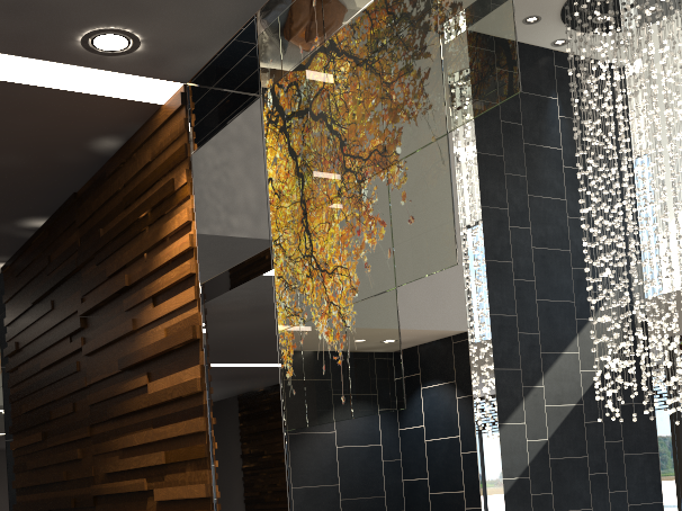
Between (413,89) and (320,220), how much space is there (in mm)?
930

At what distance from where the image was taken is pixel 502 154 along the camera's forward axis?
34.7 ft

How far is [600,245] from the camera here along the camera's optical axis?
399 inches

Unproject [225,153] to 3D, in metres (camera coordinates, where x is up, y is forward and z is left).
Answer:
(0.36, 3.68, 0.42)

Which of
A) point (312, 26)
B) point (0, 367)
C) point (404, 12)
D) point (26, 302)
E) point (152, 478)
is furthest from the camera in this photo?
point (0, 367)

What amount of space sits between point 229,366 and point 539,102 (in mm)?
8218

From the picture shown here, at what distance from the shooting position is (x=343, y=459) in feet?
33.3

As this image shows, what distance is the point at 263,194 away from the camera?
3.72 m

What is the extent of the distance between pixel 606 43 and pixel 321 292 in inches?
255

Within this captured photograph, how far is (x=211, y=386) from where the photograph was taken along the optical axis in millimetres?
3407

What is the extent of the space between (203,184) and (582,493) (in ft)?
25.3

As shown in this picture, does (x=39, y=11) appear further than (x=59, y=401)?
No

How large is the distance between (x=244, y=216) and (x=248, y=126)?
1.13 feet

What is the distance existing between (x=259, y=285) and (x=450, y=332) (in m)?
6.36

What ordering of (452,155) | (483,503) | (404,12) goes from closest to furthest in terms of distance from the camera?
(404,12), (483,503), (452,155)

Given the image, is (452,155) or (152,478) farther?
(452,155)

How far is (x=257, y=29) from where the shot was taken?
131 inches

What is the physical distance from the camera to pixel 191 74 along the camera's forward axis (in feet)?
11.8

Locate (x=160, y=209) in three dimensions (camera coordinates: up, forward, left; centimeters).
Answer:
(17, 377, 69)

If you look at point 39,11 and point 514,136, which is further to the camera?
point 514,136

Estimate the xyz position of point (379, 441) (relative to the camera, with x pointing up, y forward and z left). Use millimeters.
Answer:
(-2018, 10446, -429)

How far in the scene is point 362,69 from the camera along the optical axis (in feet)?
16.2

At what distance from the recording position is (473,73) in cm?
423
